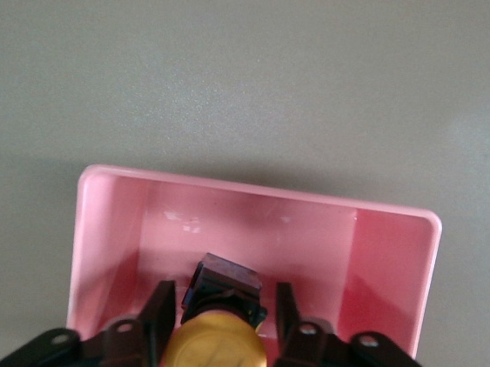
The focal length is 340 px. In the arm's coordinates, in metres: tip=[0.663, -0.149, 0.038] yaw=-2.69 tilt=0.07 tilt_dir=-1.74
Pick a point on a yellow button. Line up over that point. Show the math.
Yellow button: pixel (215, 350)
Spot straight below the gripper: (227, 301)
Error right in the picture ≈ -0.004 m
Error up in the picture ≈ -0.003 m
Picture right, in the arm's axes = (cos(yaw), sin(yaw)) = (cos(-2.69), sin(-2.69)) = (-0.900, -0.436)
Picture up, in the arm's axes = (-sin(yaw), cos(yaw)) = (0.436, -0.900)
Move = error right × picture right + error up × picture up = -0.004 × (-0.900, -0.436) + (-0.003) × (0.436, -0.900) = (0.002, 0.004) m
Target = tip + move = (0.663, -0.149) + (0.002, 0.004) = (0.665, -0.145) m
Length of the move = √(0.002² + 0.004²) = 0.004 m
Already lined up (within 0.02 m)? 0.004 < 0.02, so yes
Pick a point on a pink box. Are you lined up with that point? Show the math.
Pink box: pixel (356, 259)
Spot straight below the gripper: (227, 301)
Error right in the picture ≈ 0.076 m
Error up in the picture ≈ 0.010 m
Picture right, in the arm's axes = (cos(yaw), sin(yaw)) = (cos(-2.69), sin(-2.69)) = (-0.900, -0.436)
Picture up, in the arm's axes = (-sin(yaw), cos(yaw)) = (0.436, -0.900)
Move = error right × picture right + error up × picture up = 0.076 × (-0.900, -0.436) + 0.010 × (0.436, -0.900) = (-0.064, -0.042) m
Target = tip + move = (0.663, -0.149) + (-0.064, -0.042) = (0.599, -0.191) m
Length of the move = √((-0.064)² + (-0.042)²) = 0.077 m
Lined up (within 0.02 m)? 0.077 ≥ 0.02, so no
